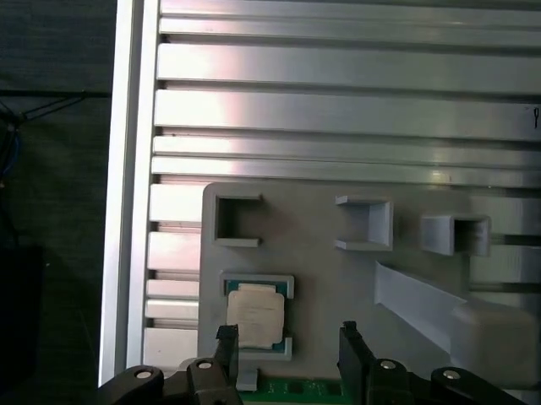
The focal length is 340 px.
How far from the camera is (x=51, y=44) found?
3.815 feet

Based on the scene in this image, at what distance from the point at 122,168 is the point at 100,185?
3.179ft

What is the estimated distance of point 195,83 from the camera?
0.933 ft

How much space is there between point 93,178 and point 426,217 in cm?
113.8

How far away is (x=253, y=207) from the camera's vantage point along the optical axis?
27.2 cm

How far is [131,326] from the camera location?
0.277 m

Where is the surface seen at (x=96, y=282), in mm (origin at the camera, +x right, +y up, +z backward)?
(-578, -256, -1118)

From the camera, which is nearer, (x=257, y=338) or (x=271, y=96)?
(x=257, y=338)

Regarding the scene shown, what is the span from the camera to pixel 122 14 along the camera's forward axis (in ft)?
0.929

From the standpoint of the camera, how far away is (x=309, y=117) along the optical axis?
281mm

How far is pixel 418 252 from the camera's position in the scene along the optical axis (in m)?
0.271

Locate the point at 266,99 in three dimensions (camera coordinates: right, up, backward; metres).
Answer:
(-0.002, 0.089, -0.281)

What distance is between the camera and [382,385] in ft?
0.311

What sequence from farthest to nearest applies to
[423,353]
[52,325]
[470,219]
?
[52,325], [423,353], [470,219]

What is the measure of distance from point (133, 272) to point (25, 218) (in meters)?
1.114

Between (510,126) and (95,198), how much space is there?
116.4 cm

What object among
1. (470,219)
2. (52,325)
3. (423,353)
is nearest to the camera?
(470,219)

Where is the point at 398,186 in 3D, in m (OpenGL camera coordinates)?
(0.108, 0.017, -0.279)

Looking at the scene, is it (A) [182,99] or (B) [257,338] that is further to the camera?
(A) [182,99]

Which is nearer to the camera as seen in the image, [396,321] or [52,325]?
[396,321]

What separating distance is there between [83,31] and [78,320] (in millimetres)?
997

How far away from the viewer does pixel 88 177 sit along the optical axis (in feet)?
3.732

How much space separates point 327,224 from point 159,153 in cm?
15.2
